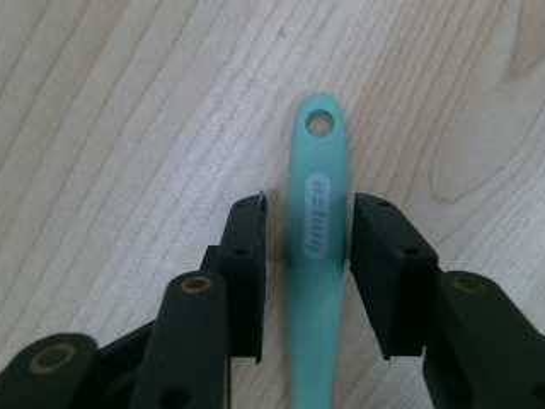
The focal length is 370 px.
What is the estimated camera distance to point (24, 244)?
0.388 ft

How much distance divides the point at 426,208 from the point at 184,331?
0.272 feet

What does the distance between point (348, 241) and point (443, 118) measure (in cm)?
4.8

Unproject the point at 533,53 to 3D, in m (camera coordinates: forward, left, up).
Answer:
(0.107, -0.076, 0.044)

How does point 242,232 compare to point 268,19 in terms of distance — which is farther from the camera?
point 268,19

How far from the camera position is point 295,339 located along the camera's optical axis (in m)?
0.11

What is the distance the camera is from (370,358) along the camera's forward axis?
11.6 centimetres

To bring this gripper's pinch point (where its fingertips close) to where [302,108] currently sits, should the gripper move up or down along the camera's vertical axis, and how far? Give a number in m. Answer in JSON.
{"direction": "up", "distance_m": 0.036}

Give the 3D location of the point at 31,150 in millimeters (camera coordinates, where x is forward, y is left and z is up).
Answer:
(116, 76, 17)

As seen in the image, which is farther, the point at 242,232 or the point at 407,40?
the point at 407,40

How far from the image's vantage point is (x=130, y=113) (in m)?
0.11

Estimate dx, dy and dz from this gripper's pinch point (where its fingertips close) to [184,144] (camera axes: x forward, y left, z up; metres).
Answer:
(0.000, 0.036, 0.026)

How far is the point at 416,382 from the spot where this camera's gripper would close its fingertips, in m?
0.06

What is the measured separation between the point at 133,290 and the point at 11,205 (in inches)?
1.89

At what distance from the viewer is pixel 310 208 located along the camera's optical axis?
106 mm

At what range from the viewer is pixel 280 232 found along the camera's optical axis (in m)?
0.12

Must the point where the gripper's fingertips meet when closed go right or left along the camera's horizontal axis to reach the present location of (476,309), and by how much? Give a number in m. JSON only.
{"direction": "right", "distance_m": 0.025}

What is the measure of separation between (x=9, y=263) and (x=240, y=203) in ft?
0.28

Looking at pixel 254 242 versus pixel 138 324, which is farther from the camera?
pixel 138 324

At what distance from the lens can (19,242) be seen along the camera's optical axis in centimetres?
11.8

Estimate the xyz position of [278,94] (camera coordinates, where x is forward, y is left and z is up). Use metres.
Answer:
(0.111, -0.002, 0.033)

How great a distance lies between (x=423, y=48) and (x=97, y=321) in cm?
13.2

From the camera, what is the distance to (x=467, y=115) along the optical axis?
109mm

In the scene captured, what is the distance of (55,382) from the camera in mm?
51

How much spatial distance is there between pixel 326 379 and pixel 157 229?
0.07m
